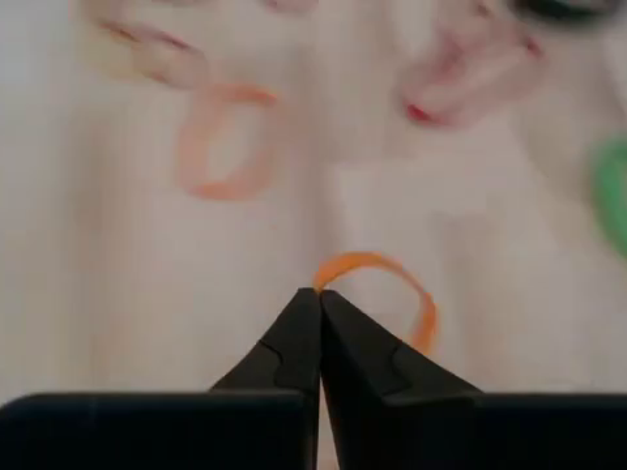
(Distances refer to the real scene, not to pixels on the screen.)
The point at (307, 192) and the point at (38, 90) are 177 mm apart.
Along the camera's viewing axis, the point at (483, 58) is 216 mm out.
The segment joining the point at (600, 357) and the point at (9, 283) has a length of 281 mm.
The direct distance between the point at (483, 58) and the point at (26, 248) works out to 257 mm.
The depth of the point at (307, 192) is 208 mm.
